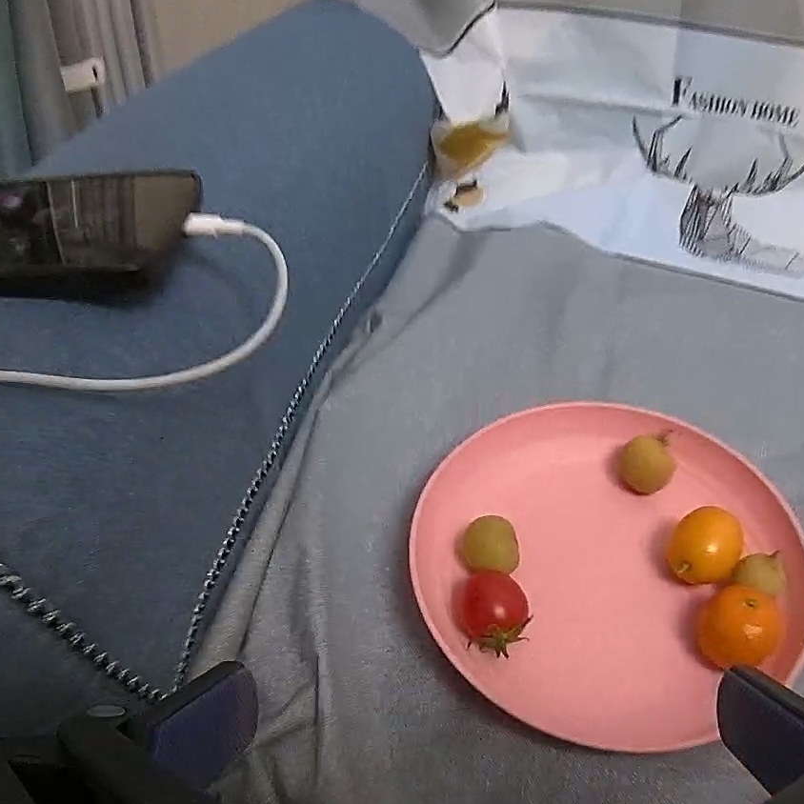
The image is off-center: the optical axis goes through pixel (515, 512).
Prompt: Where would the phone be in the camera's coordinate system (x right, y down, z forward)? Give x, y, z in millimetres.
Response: (-165, -103, 227)

